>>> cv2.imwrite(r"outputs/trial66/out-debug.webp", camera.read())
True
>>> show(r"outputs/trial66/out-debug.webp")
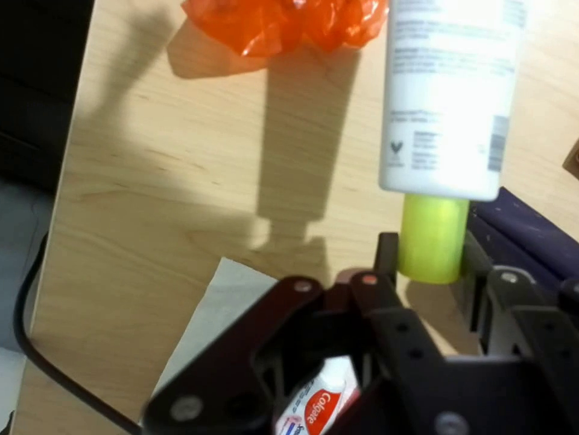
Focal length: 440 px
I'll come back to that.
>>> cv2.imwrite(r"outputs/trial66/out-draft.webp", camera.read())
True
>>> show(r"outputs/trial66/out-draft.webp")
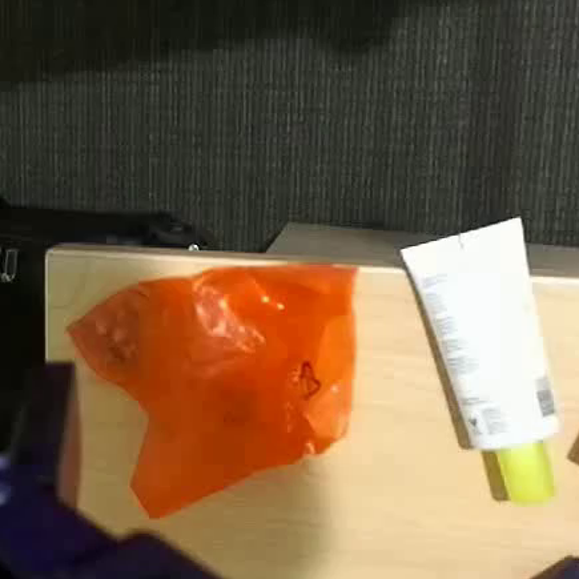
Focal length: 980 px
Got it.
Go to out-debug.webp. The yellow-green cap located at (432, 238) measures 0.9 inches across.
